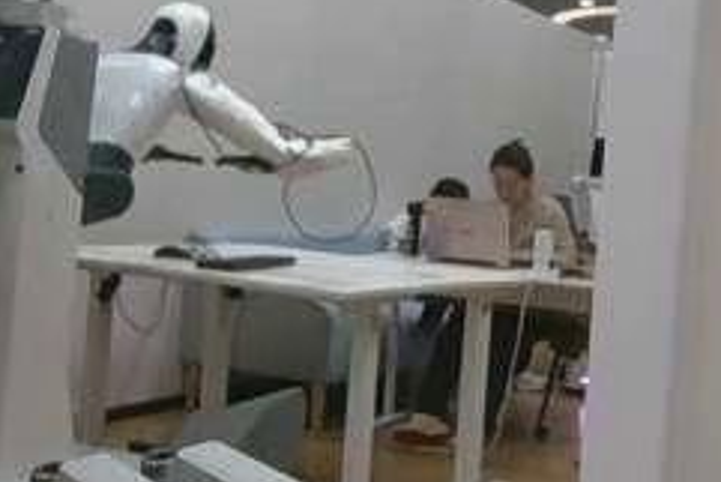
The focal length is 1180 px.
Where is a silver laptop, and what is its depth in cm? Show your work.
Position in the image: (468, 232)
Edge pixels: (422, 228), (506, 234)
Apparent span = √((506 - 422)² + (234 - 228)²) = 84 px
Physical span ≈ 31.5 cm
Depth = focal length × physical span / apparent span = 1180 × 31.5 / 84 = 442.5 cm
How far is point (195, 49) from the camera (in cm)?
292.1
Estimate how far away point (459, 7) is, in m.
5.682
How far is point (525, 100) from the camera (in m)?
6.142
